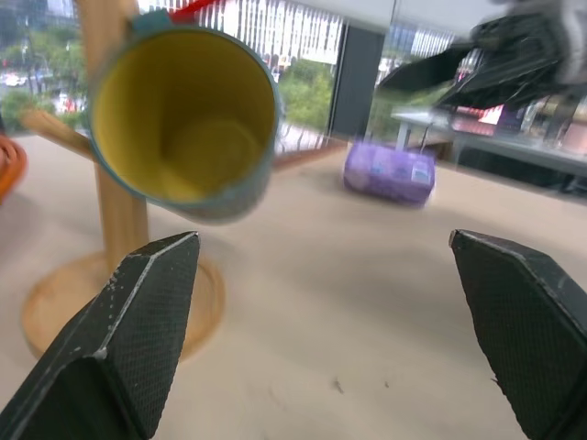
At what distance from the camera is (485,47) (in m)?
0.244

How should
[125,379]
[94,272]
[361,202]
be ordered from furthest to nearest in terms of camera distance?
[361,202] > [94,272] > [125,379]

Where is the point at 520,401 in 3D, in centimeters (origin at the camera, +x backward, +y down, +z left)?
(-7.0, 3.5, -4.5)

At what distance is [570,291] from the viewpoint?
6.4 centimetres

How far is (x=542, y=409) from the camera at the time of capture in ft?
0.211

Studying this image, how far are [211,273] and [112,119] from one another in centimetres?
10.9

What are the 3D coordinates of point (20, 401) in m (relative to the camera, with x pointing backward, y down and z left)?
(-0.051, 0.026, 0.039)

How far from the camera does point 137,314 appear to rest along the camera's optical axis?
0.207 ft

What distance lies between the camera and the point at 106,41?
0.503 ft

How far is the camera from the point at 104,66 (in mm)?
156

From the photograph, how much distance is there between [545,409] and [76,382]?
0.259 ft

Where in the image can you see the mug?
(182, 118)

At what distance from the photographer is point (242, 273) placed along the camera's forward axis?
24.9 cm

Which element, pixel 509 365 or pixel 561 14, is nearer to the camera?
pixel 509 365

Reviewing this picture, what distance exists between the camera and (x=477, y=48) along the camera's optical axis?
0.251 meters

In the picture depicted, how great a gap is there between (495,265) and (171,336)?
0.240 feet

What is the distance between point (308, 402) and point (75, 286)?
14.4 cm

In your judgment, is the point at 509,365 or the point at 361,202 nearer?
the point at 509,365
